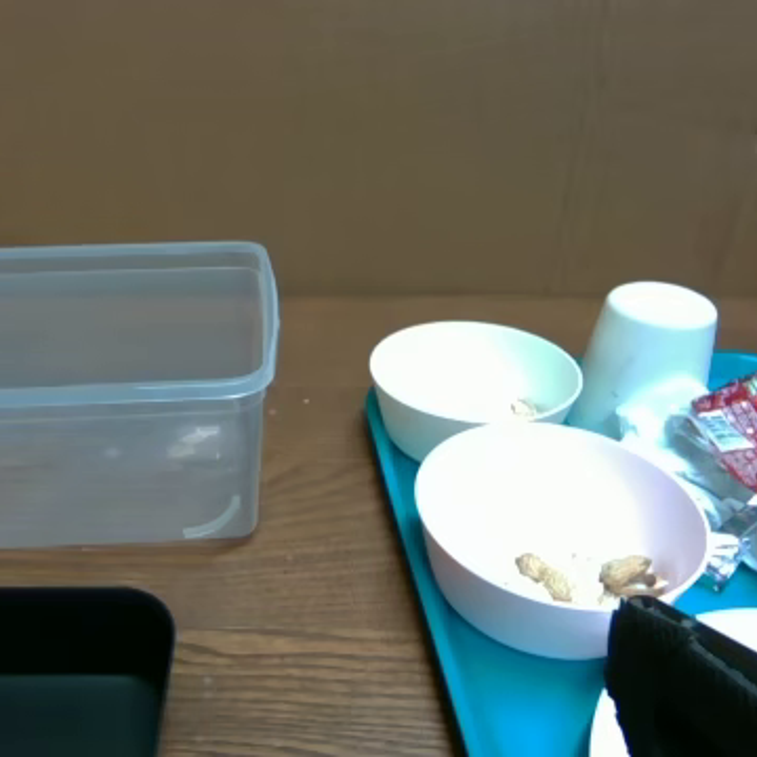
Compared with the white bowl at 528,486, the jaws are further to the left in the image.
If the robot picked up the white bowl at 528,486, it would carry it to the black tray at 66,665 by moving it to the left in the frame.
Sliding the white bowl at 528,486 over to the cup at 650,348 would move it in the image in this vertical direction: up.
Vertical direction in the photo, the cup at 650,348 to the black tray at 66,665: down.
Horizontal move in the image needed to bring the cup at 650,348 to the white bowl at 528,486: left.
